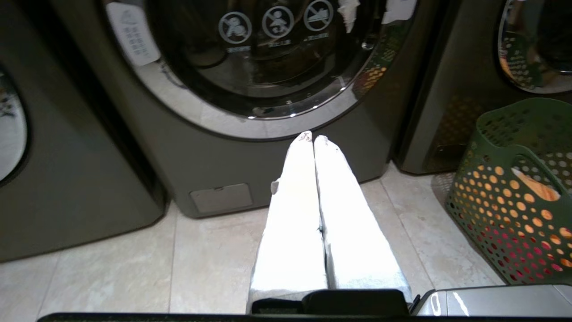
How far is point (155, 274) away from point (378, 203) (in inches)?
25.61

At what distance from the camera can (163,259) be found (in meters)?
0.789

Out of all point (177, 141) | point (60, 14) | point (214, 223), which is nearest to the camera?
point (60, 14)

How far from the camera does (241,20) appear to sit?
48.4 centimetres

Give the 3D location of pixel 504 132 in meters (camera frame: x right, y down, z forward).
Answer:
(0.559, -0.081, 0.730)

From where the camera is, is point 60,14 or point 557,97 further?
point 557,97

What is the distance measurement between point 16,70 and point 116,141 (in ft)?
0.669

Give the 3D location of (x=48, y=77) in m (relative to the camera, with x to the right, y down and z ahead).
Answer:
(-0.404, -0.149, 0.494)

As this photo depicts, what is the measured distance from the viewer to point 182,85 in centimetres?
52.1

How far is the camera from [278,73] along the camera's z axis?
575mm

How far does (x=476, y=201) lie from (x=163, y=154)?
0.754 metres

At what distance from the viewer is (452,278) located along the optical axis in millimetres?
709

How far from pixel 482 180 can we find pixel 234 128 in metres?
0.576

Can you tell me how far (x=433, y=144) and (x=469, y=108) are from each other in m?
0.134

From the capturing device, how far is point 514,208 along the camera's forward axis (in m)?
0.602

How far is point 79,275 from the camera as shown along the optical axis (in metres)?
0.782

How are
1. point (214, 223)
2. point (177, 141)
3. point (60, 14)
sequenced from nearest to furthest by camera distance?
point (60, 14) < point (177, 141) < point (214, 223)

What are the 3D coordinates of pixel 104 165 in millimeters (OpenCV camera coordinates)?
(-403, 3, 645)

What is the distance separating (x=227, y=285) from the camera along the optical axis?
734 mm

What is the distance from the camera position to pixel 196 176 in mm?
697

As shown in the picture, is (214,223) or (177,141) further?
(214,223)

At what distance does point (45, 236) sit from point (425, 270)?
0.993 m

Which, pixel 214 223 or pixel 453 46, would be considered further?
pixel 214 223
